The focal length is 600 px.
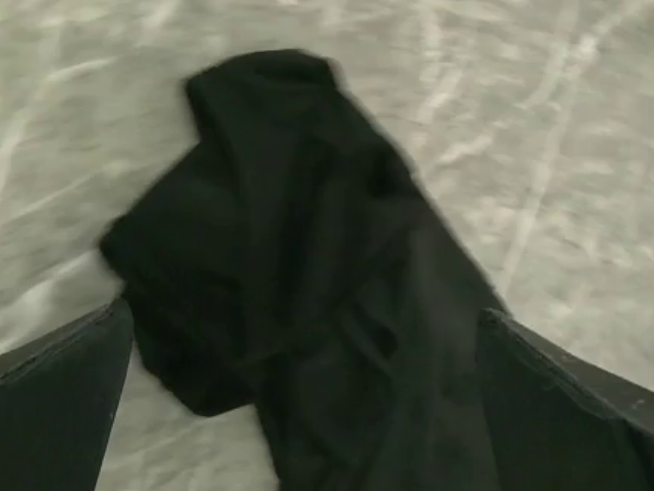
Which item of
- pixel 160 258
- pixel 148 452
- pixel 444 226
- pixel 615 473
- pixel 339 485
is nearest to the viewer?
pixel 615 473

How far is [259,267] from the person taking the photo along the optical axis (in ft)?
0.808

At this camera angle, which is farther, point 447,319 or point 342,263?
point 447,319

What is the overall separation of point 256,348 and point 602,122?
0.319 m

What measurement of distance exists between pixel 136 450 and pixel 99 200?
118 millimetres

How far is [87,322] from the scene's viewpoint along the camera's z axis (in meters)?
0.128

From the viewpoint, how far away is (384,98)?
13.04 inches

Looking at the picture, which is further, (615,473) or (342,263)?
(342,263)

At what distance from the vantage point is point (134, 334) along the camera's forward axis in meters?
0.257

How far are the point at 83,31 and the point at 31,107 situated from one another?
0.039 meters

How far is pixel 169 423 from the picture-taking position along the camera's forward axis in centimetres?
28.5

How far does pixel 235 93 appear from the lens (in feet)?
0.889

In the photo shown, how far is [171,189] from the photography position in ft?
0.844

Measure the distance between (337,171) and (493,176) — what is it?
0.151m

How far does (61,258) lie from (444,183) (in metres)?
0.215

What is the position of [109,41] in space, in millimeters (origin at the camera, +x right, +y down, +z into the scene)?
(-94, -88, 257)

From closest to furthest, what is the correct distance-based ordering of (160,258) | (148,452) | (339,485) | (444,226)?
1. (160,258)
2. (148,452)
3. (339,485)
4. (444,226)

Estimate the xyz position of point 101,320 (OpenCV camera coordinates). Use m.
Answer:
(-0.050, 0.017, 0.131)

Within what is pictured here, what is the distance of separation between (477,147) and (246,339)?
0.665 ft

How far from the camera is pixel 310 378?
0.945ft

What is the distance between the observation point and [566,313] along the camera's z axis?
1.396 feet

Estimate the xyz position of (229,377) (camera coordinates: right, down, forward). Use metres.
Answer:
(-0.041, 0.056, 0.253)

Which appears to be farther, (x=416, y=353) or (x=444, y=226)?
(x=444, y=226)
